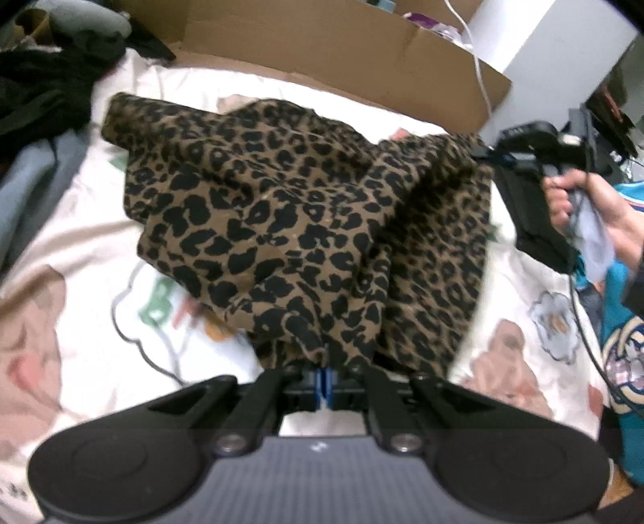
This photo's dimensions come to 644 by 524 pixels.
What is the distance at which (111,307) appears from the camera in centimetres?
21.3

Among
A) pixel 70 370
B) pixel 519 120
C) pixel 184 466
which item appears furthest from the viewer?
pixel 519 120

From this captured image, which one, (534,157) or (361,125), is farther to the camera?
(361,125)

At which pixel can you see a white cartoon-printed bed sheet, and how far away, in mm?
[80, 250], 214 mm

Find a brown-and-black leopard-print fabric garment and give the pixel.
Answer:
[306,226]

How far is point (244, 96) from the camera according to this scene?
0.400 meters

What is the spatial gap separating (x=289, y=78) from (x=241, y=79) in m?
0.145

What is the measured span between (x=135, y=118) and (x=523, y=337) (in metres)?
0.544

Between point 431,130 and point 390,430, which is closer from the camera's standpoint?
point 390,430

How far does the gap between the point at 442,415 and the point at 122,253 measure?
11.07 inches

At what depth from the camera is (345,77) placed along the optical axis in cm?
53.2

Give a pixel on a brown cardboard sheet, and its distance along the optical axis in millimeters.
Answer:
(322, 44), 476 millimeters

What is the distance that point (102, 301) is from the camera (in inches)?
8.35

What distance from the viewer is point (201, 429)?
0.065m

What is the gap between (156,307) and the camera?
227 mm

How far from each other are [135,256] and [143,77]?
0.352m

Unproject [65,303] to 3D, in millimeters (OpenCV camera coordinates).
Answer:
(-227, 19, 195)

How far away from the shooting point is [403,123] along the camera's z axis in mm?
510

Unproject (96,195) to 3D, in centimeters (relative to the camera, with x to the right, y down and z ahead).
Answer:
(-23.5, -9.2, 24.1)

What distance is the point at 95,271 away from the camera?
0.717ft
